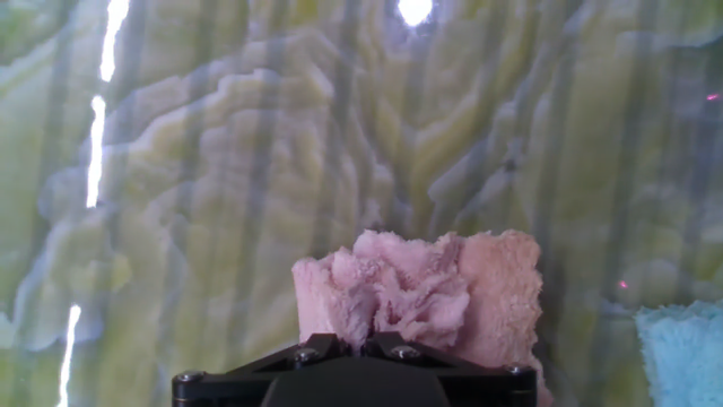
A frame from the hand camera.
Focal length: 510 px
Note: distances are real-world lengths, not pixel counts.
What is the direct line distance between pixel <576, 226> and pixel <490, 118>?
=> around 74 millimeters
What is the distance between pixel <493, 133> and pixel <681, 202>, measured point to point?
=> around 104 millimeters
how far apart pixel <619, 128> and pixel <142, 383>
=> around 299 millimeters
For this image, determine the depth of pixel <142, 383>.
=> around 292 millimeters
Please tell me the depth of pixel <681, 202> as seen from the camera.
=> around 269 millimeters
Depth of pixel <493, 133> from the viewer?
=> around 280 millimeters
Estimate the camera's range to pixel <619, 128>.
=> around 273 millimeters
